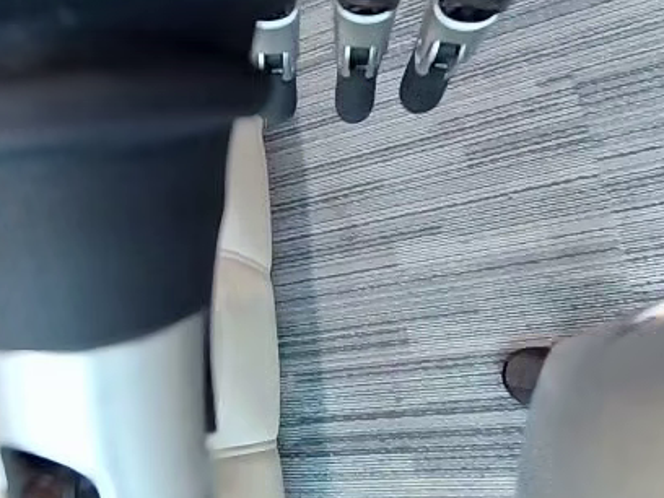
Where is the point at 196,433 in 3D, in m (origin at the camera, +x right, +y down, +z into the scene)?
(-0.019, 0.026, 0.067)

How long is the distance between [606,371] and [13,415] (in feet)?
0.420

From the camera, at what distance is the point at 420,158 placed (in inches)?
25.47

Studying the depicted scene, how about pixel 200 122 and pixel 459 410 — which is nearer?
pixel 200 122

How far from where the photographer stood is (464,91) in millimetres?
647

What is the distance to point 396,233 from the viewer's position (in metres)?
0.636

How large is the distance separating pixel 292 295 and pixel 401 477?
0.820 ft

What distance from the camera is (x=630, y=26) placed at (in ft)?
1.963

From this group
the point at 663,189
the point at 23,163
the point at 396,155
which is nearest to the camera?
the point at 23,163

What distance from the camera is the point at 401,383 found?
0.598m

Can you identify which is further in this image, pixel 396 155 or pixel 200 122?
pixel 396 155

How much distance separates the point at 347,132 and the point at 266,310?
0.313 m

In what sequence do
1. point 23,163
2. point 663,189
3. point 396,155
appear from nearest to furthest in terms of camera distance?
point 23,163, point 663,189, point 396,155

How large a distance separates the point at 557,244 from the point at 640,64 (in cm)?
22.8

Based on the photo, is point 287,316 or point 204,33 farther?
point 287,316

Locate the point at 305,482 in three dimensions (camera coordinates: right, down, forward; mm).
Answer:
(-35, 284, 611)

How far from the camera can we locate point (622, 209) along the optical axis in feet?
1.846

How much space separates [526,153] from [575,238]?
4.44 inches

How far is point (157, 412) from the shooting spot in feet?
0.202

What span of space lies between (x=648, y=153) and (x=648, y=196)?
4.8 centimetres

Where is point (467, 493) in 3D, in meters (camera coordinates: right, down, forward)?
(0.143, 0.261, 0.557)

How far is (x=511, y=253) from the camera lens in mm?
589

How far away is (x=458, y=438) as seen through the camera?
0.570 m
